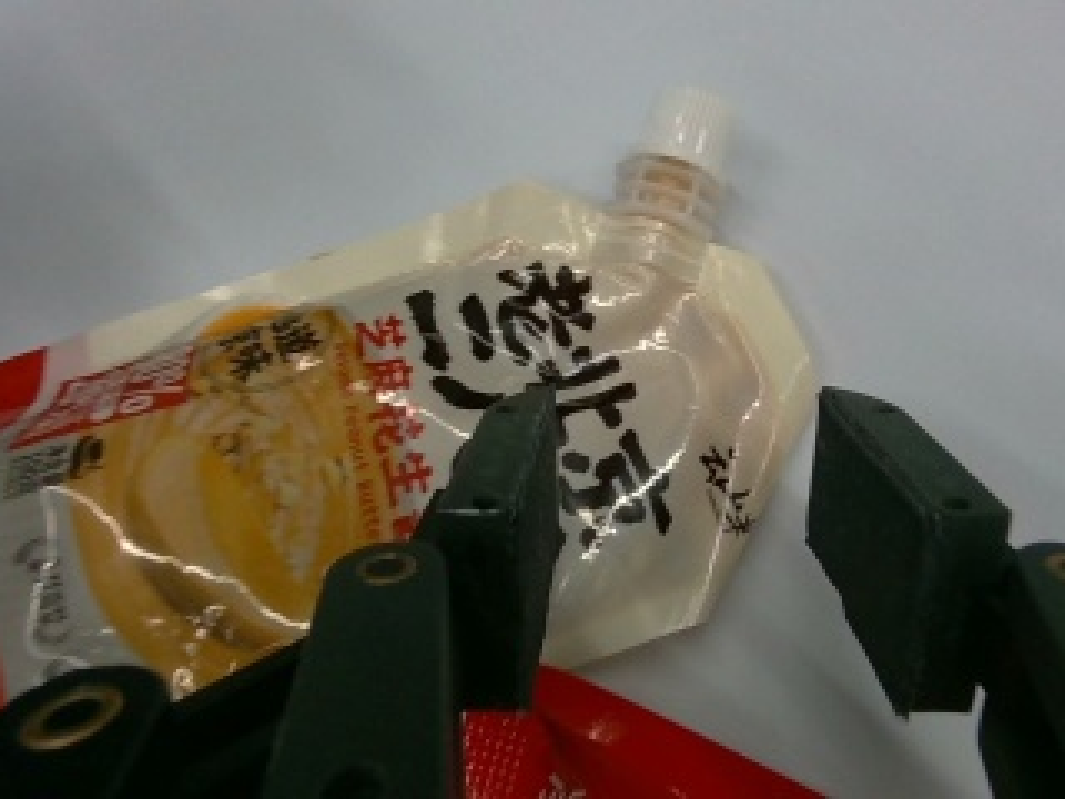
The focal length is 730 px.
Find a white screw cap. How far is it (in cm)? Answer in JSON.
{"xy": [690, 118], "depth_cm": 13.8}
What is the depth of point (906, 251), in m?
0.147
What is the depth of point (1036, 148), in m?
0.155
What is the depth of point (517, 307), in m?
0.138
